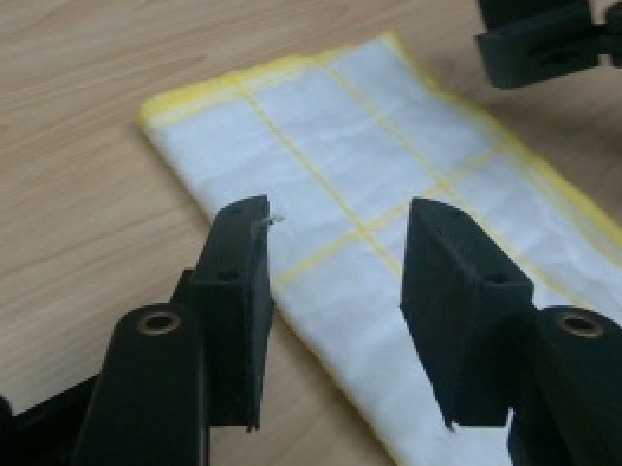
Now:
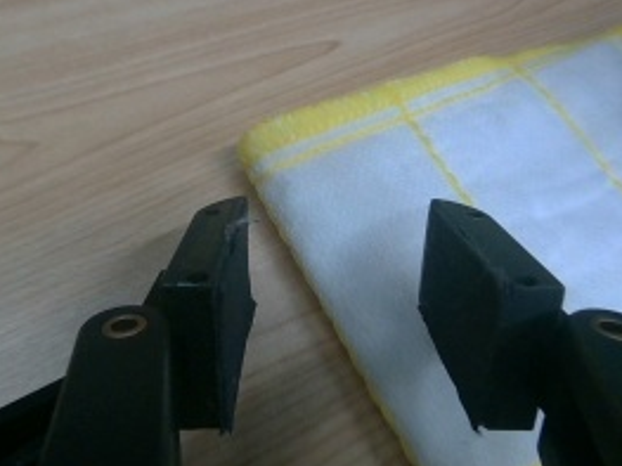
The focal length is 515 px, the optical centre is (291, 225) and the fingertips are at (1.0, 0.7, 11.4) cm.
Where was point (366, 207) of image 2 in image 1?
[216, 140]
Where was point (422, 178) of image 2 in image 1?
[250, 123]
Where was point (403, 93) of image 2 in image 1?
[239, 78]
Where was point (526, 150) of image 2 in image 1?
[318, 105]
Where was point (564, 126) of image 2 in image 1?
[344, 90]
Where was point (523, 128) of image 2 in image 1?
[317, 93]
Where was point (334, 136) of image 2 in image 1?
[195, 104]
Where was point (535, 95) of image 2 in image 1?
[327, 74]
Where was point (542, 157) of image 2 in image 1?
[330, 108]
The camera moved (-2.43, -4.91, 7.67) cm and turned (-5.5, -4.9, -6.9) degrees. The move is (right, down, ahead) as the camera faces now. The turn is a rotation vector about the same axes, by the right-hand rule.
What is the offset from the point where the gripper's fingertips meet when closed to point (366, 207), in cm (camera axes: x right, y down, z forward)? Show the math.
Match in image 1: (216, 140)
Lens distortion: small
Corrected for the turn = (216, 140) rotated by (5.5, 4.9, 6.9) degrees = (273, 83)
Parallax in y = 83 - 207 = -124 px
Pixels from centre = 83 - 225 = -142 px
Depth = (focal length * move down - pixels from centre * move ahead) / parallax = (515 * (-4.91) - (-142) * 7.67) / (-124) = (-2528.65 - (-1089.14)) / (-124) = -1439.51 / (-124) = 11.6 cm
Right of the camera = (x - centre x) * depth / focal length = (366 - 291) * 11.6 / 515 = 1.7 cm
Down from the camera = (y - centre y) * depth / focal length = (207 - 225) * 11.6 / 515 = -0.4 cm
From the fingertips = (right, down, depth) - fingertips = (1.7, -0.4, 11.6) - (1.0, 0.7, 11.4) = (0.7, -1.1, 0.2) cm
Between the fingers? maybe
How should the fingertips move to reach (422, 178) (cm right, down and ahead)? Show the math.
Match in image 1: (250, 123)
Lens distortion: small
Corrected for the turn = (250, 123) rotated by (5.5, 4.9, 6.9) degrees = (309, 69)
Parallax in x = 309 - 422 = -113 px
Pixels from centre = 309 - 291 = 18 px
Depth = (focal length * move right - pixels from centre * move ahead) / parallax = (515 * (-2.43) - 18 * 7.67) / (-113) = (-1251.45 - 138.06) / (-113) = -1389.51 / (-113) = 12.3 cm
Right of the camera = (x - centre x) * depth / focal length = (422 - 291) * 12.3 / 515 = 3.1 cm
Down from the camera = (y - centre y) * depth / focal length = (178 - 225) * 12.3 / 515 = -1.1 cm
From the fingertips = (right, down, depth) - fingertips = (3.1, -1.1, 12.3) - (1.0, 0.7, 11.4) = (2.1, -1.8, 0.9) cm
Between the fingers? maybe
